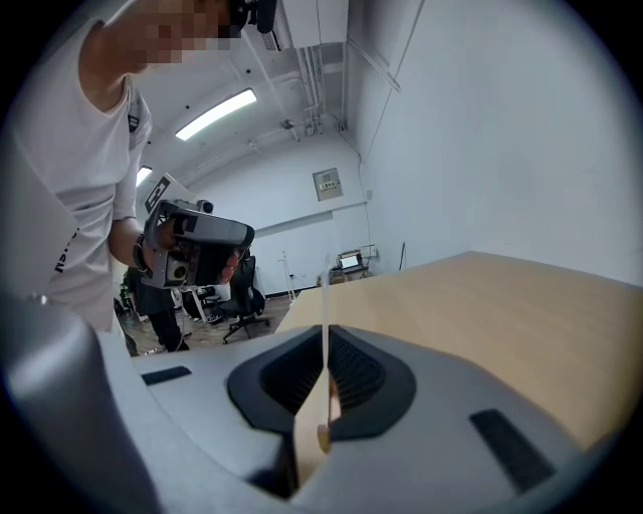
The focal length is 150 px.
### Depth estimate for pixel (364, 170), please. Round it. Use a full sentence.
From the lens, pixel (364, 170) is about 234 cm away.

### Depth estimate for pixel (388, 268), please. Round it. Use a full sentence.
From the lens, pixel (388, 268) is about 235 cm away.

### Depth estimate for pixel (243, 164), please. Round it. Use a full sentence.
From the lens, pixel (243, 164) is about 260 cm away.

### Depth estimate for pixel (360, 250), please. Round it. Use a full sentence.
From the lens, pixel (360, 250) is about 243 cm away.

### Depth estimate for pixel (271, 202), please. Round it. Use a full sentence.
From the lens, pixel (271, 202) is about 268 cm away.

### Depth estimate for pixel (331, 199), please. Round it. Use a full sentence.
From the lens, pixel (331, 199) is about 258 cm away.

